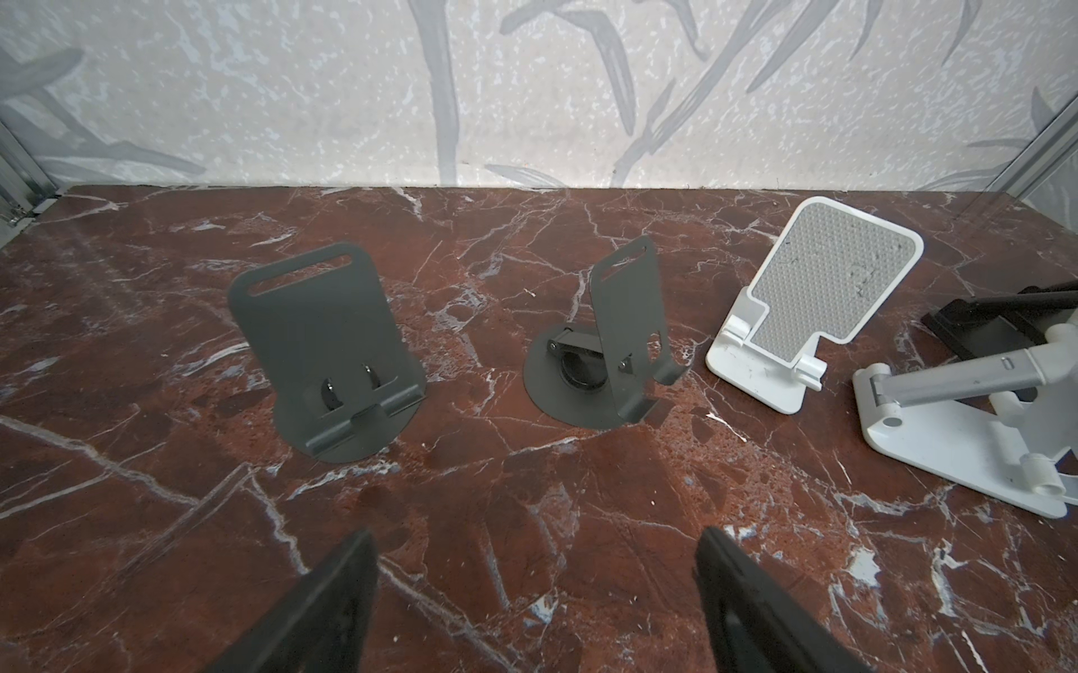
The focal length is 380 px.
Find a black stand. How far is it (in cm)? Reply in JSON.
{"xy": [346, 374], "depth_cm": 18.6}
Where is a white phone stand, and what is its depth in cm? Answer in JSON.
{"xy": [840, 258], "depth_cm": 22.3}
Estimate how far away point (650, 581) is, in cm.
18.6
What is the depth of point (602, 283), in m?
0.18
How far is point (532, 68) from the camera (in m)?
0.37
